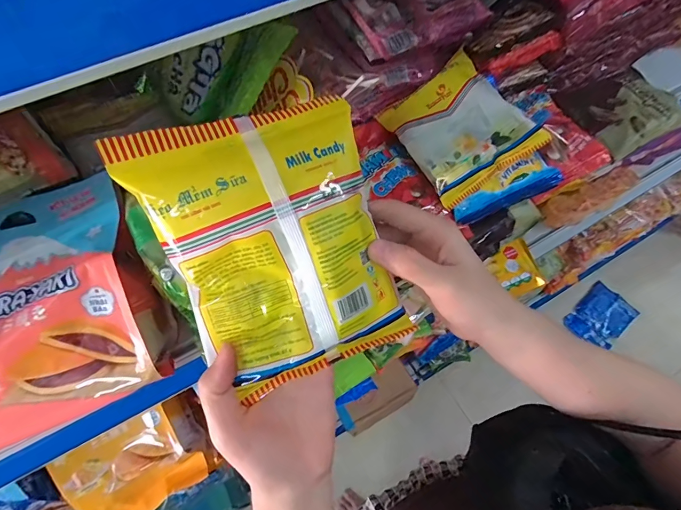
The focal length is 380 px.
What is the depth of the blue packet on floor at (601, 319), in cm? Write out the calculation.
Edges: (619, 294), (581, 338)
Real size ≈ 21.0 cm
Apparent size = √((619 − 581)² + (338 − 294)²) = 58 px
Depth = focal length × real size ÷ apparent size = 380 × 21.0 ÷ 58 = 137.6 cm
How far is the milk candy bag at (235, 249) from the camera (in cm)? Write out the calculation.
Edges: (129, 133), (251, 405)
Real size ≈ 17.1 cm
Apparent size = √((251 − 129)² + (405 − 133)²) = 298 px
Depth = focal length × real size ÷ apparent size = 380 × 17.1 ÷ 298 = 21.8 cm
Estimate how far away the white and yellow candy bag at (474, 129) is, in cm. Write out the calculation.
Edges: (444, 206), (544, 128)
Real size ≈ 14.3 cm
Apparent size = √((544 − 444)² + (206 − 128)²) = 127 px
Depth = focal length × real size ÷ apparent size = 380 × 14.3 ÷ 127 = 42.8 cm
